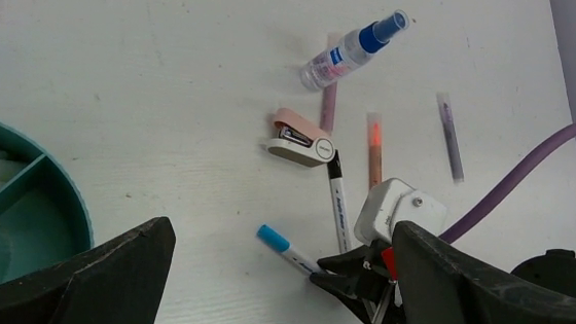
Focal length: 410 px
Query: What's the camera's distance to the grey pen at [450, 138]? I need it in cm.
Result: Roughly 52.8 cm.
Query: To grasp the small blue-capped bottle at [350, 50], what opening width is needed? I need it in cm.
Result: Around 3.1 cm across.
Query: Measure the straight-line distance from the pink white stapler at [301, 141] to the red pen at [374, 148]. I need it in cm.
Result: approx 10.7 cm
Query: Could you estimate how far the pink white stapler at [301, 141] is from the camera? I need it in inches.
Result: 15.3 in or so.
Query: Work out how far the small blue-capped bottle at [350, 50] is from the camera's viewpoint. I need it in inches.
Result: 14.1 in.
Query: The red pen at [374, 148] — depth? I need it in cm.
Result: It's 45.5 cm away.
